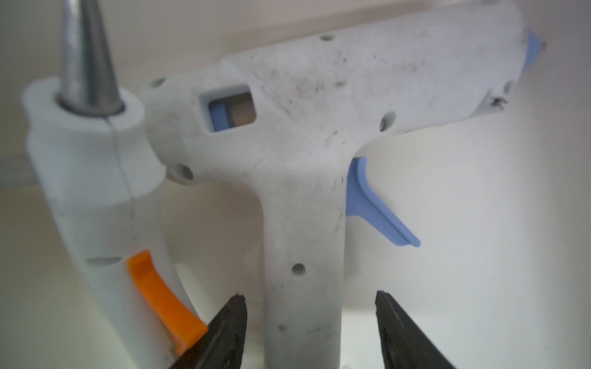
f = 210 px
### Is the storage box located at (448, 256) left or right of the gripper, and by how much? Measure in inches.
2.9 inches right.

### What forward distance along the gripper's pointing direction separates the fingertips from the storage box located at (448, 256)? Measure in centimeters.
1.9 centimeters.

